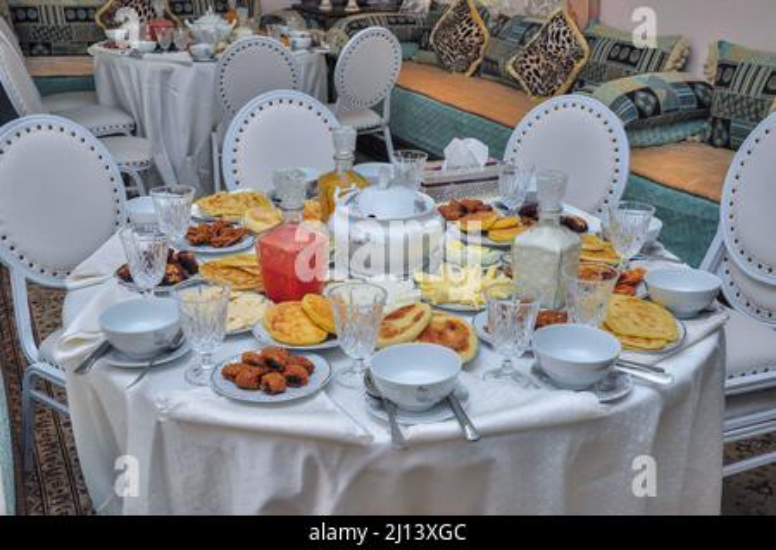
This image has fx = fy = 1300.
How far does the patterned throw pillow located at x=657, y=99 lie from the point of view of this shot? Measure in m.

4.66 m

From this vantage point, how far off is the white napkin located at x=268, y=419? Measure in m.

1.97 m

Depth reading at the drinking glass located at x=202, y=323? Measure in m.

2.08 m

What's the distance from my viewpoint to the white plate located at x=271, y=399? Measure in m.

2.01 m

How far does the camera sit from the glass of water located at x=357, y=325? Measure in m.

2.04 m

